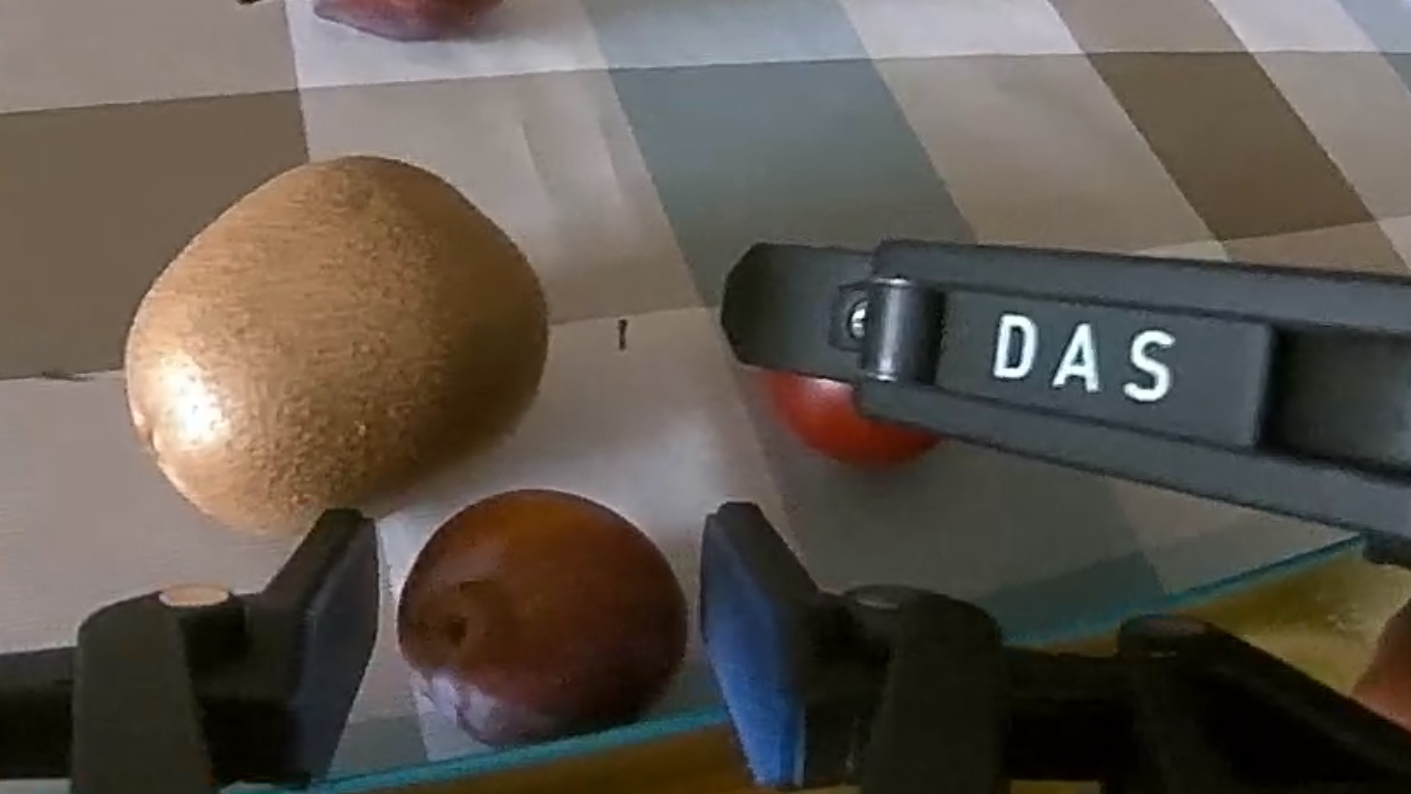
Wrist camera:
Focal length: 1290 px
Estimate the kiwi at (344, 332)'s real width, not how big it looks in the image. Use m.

0.057m.

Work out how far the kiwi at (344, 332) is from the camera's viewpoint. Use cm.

16.4cm.

